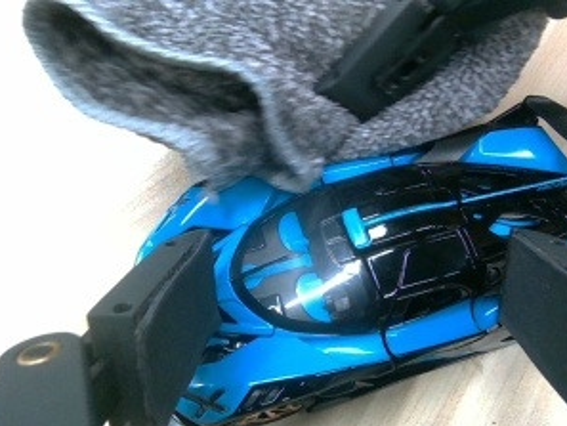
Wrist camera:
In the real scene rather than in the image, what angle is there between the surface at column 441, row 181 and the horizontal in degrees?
~15°
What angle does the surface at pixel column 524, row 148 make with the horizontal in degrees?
~6°
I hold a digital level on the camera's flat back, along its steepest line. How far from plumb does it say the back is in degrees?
~55°
